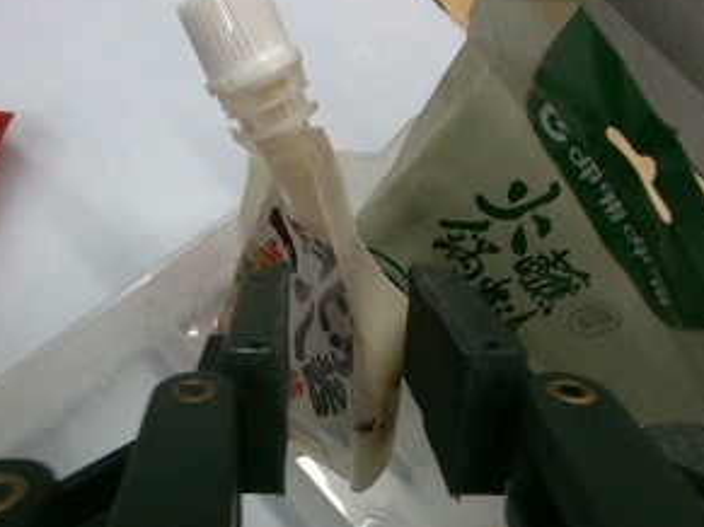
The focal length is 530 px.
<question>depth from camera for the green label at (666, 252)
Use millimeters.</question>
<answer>128</answer>
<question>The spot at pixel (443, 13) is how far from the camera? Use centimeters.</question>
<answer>33.9</answer>
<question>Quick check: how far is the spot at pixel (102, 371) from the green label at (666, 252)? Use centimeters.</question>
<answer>20.1</answer>
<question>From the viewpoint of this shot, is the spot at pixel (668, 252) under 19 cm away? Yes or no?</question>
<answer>yes</answer>
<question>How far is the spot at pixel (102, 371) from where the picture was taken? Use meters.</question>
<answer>0.211</answer>
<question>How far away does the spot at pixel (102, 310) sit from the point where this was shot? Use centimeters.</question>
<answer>21.7</answer>
